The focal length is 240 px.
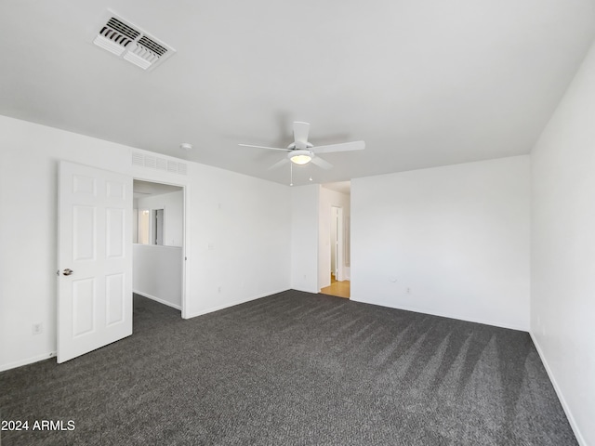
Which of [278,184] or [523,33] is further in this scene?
[278,184]

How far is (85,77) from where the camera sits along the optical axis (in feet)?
5.97

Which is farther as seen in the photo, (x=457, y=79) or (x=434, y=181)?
(x=434, y=181)

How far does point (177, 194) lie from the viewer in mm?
5254

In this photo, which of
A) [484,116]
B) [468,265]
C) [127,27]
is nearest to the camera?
[127,27]

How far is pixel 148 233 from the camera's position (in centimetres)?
632

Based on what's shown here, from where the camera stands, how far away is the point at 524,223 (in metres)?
3.51

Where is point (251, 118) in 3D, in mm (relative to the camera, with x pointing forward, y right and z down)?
(2430, -464, -1055)

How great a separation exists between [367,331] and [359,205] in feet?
8.14

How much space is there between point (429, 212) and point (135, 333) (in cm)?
498

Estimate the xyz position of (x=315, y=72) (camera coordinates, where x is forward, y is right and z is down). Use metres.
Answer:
(1.75, 0.13, -1.09)

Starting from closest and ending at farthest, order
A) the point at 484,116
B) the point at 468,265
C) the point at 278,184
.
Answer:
1. the point at 484,116
2. the point at 468,265
3. the point at 278,184

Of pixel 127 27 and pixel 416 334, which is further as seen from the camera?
pixel 416 334

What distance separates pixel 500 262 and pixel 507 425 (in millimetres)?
2600

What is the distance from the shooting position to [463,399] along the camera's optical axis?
204 centimetres

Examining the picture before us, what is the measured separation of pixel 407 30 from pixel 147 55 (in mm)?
1644

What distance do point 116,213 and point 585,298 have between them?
456cm

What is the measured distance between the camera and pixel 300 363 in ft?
8.43

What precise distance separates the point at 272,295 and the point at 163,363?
2.96 m

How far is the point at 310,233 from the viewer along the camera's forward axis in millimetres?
5703

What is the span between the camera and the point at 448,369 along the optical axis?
2475 millimetres

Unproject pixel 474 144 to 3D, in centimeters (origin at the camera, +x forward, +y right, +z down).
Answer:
(314, 231, -102)

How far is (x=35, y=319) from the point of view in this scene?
257 cm
